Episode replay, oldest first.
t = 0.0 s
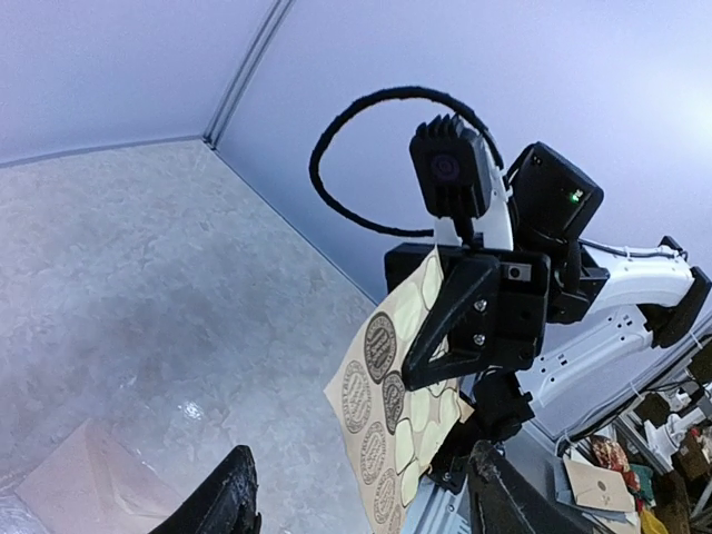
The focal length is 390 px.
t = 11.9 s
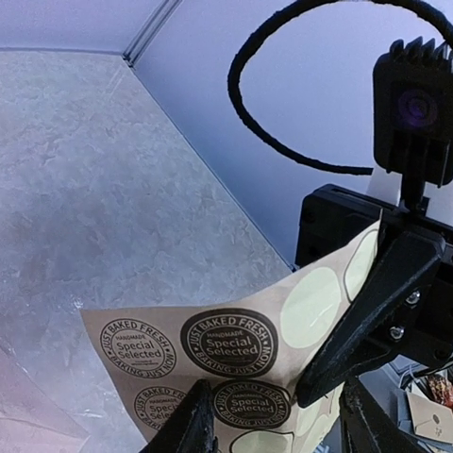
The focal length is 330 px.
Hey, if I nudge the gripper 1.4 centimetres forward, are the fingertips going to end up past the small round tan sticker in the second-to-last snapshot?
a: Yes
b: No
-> b
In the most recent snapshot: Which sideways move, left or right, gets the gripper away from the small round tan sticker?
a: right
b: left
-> a
